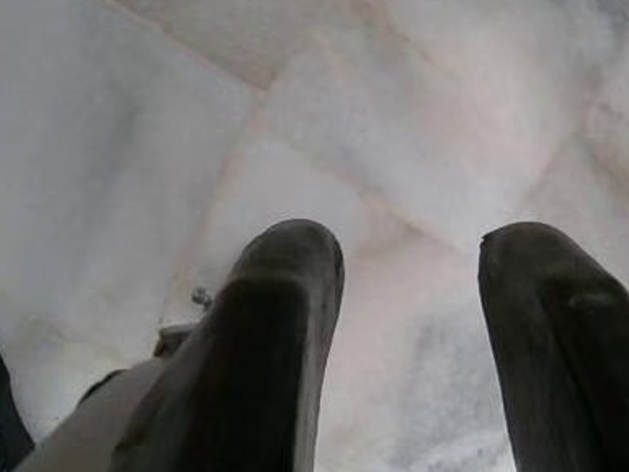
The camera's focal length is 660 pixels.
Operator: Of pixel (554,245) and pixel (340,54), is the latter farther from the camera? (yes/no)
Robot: yes
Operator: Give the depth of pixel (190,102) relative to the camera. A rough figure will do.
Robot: 627 millimetres
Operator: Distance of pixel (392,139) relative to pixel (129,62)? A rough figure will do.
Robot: 259 millimetres
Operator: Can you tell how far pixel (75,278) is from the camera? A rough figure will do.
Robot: 636 millimetres
